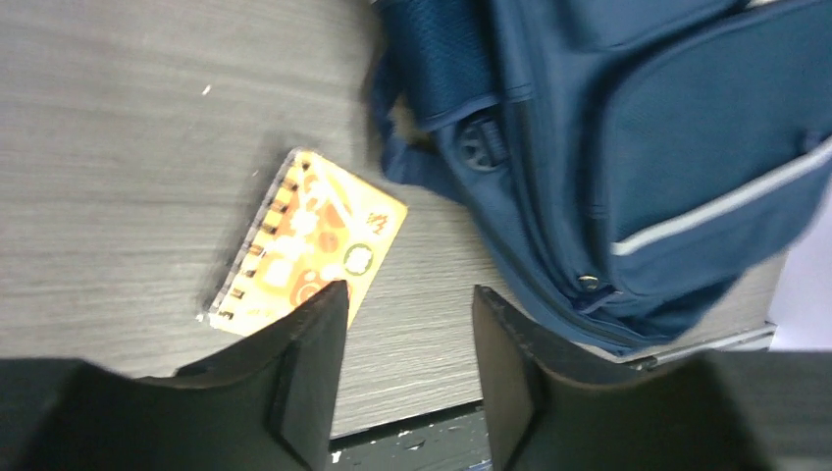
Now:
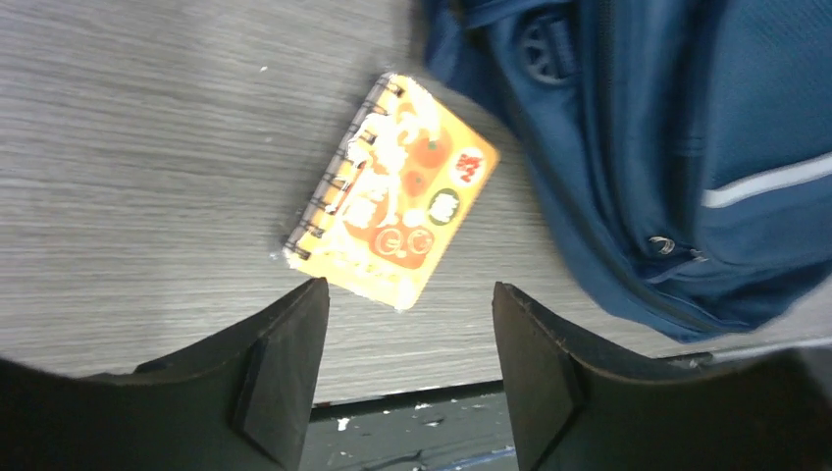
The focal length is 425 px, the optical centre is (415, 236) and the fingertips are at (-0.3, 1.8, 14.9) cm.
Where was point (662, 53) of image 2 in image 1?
[569, 142]
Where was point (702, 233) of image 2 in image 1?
[616, 274]
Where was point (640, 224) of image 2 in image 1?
[571, 267]
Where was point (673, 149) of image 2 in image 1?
[586, 213]
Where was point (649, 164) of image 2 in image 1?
[570, 222]
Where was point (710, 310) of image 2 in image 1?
[636, 328]
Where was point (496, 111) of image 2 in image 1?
[451, 194]
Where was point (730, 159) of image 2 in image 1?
[628, 219]
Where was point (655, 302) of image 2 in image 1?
[589, 327]
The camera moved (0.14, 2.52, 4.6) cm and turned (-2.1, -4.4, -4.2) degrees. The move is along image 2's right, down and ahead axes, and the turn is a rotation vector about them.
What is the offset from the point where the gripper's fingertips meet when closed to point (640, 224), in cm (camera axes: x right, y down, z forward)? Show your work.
In image 1: (571, 267)
Lens distortion: small
Corrected for the turn = (571, 267) rotated by (2.1, 4.4, 4.2) degrees = (606, 265)
Disparity in y = 265 - 224 = 41 px
Pixels from centre = 265 - 236 = 29 px
Depth = (focal length * move down - pixels from centre * move ahead) / disparity = (425 * 2.52 - 29 * 4.6) / 41 = (1071 - 133.4) / 41 = 937.6 / 41 = 22.9 cm
Right of the camera = (x - centre x) * depth / focal length = (640 - 415) * 22.9 / 425 = 12.1 cm
Down from the camera = (y - centre y) * depth / focal length = (224 - 236) * 22.9 / 425 = -0.6 cm
Offset = (right, down, depth) - fingertips = (12.1, -0.6, 22.9) - (-0.3, 1.8, 14.9) = (12.4, -2.4, 8.0) cm
Between the fingers? no
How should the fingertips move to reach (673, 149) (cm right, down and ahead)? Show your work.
In image 1: (586, 213)
Lens distortion: small
Corrected for the turn = (586, 213) rotated by (2.1, 4.4, 4.2) degrees = (627, 211)
Disparity in y = 211 - 149 = 62 px
Pixels from centre = 211 - 236 = -25 px
Depth = (focal length * move down - pixels from centre * move ahead) / disparity = (425 * 2.52 - (-25) * 4.6) / 62 = (1071 - (-115)) / 62 = 1186 / 62 = 19.1 cm
Right of the camera = (x - centre x) * depth / focal length = (673 - 415) * 19.1 / 425 = 11.6 cm
Down from the camera = (y - centre y) * depth / focal length = (149 - 236) * 19.1 / 425 = -3.9 cm
Offset = (right, down, depth) - fingertips = (11.6, -3.9, 19.1) - (-0.3, 1.8, 14.9) = (11.9, -5.7, 4.2) cm
Between the fingers? no
